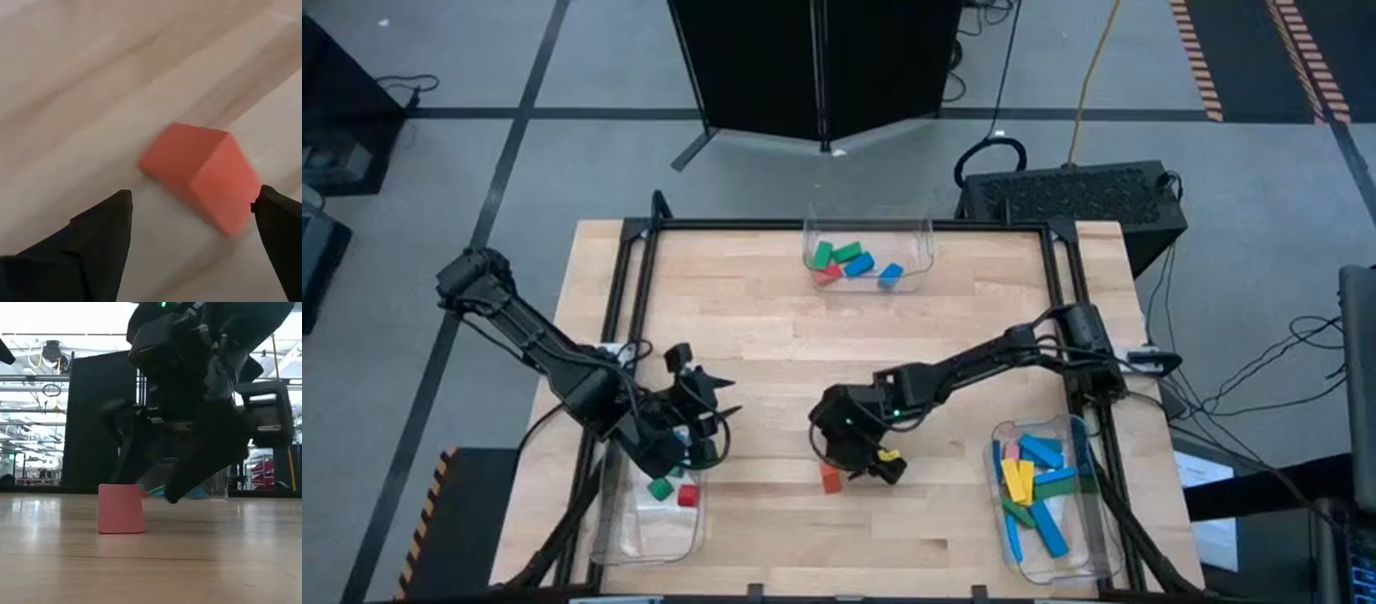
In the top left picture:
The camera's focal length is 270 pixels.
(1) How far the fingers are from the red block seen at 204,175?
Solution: That's about 0.011 meters.
